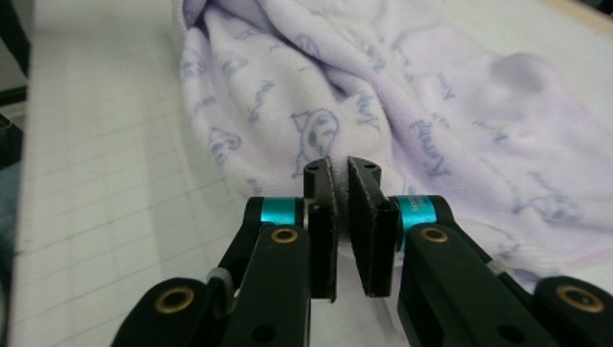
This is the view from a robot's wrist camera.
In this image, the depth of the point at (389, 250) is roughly 8 centimetres.
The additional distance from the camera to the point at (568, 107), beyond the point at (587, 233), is 6 centimetres.
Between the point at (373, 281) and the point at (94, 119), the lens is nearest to the point at (373, 281).
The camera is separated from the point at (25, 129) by 24 centimetres.
